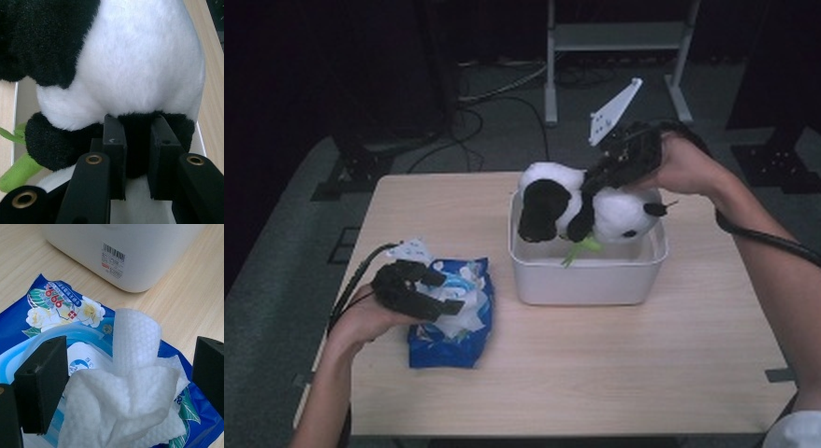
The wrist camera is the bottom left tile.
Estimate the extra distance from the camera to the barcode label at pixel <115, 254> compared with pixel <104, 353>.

roughly 0.031 m

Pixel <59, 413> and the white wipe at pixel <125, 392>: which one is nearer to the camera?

the white wipe at pixel <125, 392>

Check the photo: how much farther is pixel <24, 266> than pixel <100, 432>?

roughly 0.156 m

